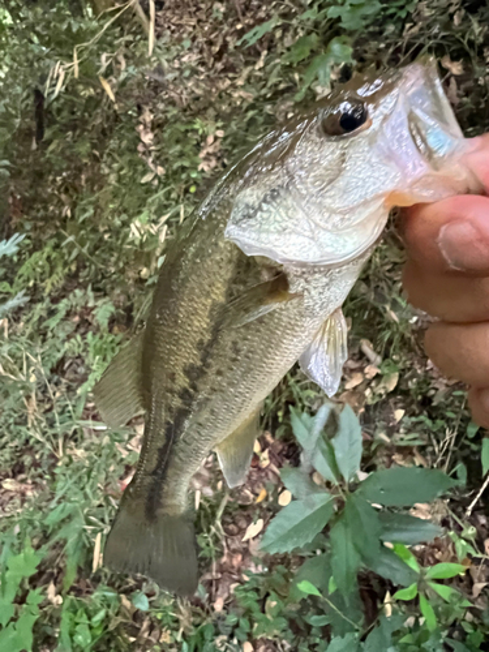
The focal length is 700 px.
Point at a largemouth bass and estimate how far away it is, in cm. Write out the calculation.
Location: (264, 294)
Opposite edges: (107, 563), (416, 63)
Apparent size = √((416 − 107)² + (563 − 63)²) = 588 px
Real size ≈ 20.0 cm
Distance from the camera = focal length × real size / apparent size = 700 × 20.0 / 588 = 23.8 cm
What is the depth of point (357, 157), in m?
0.21
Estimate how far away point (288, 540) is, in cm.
27.6
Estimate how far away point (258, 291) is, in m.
0.24
